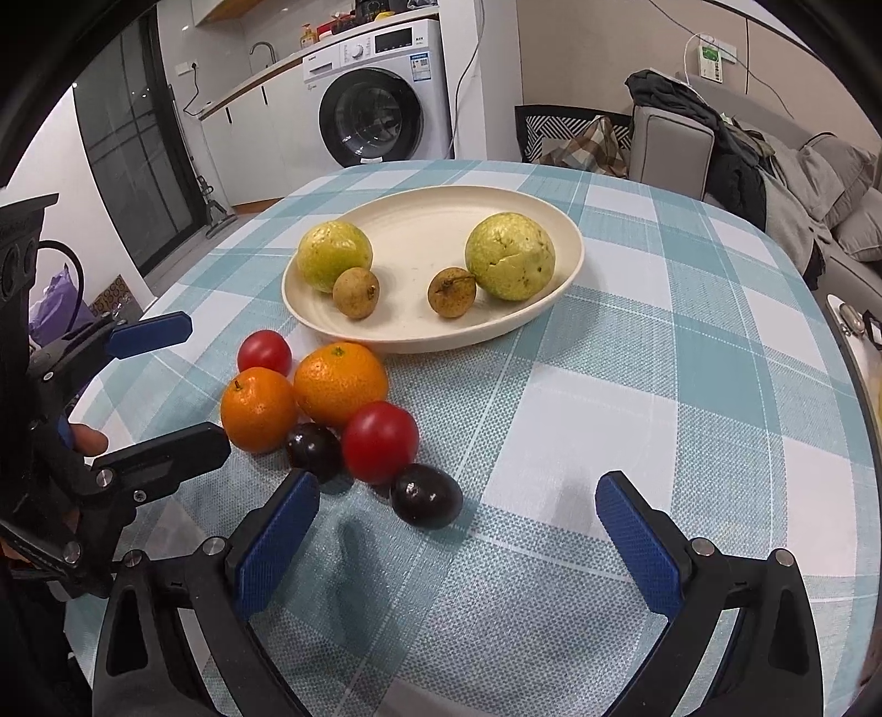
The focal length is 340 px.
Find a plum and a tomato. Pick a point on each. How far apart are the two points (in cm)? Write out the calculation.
Plum: pixel (426, 495), depth: about 10.9 cm
Tomato: pixel (379, 442), depth: about 11.6 cm
Offset in the image plane: about 2.4 cm
Depth offset = 11.6 - 10.9 = 0.7 cm
Total distance = sqrt(offset in the image plane^2 + depth offset^2) = sqrt(2.4^2 + 0.7^2) = 2.5 cm
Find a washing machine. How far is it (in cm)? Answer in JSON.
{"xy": [381, 105], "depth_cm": 106.6}
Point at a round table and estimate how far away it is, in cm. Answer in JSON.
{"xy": [634, 386], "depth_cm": 15.7}
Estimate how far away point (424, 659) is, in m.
0.09
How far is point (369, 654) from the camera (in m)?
0.09
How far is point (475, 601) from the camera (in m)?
0.10
